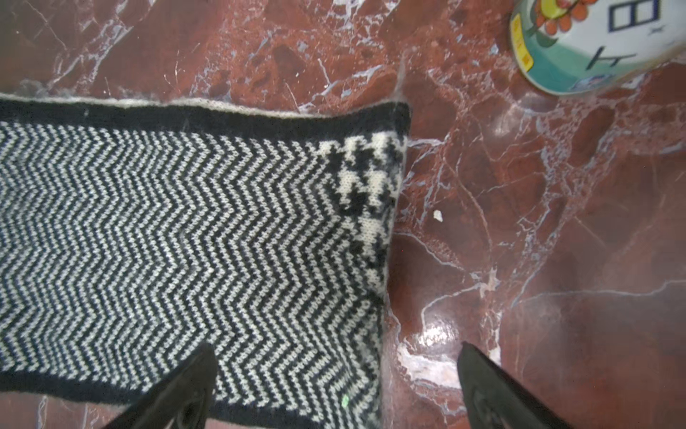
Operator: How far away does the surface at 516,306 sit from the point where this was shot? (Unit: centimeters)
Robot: 15.3 cm.
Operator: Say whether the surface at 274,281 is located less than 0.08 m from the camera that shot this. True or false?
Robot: False.
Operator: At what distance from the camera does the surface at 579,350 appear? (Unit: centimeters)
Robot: 14.7 cm.
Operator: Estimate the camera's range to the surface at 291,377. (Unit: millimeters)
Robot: 167 mm.
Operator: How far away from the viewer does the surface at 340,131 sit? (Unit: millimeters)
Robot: 163 mm.
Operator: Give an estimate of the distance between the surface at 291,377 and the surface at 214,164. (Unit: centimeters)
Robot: 15.2 cm.
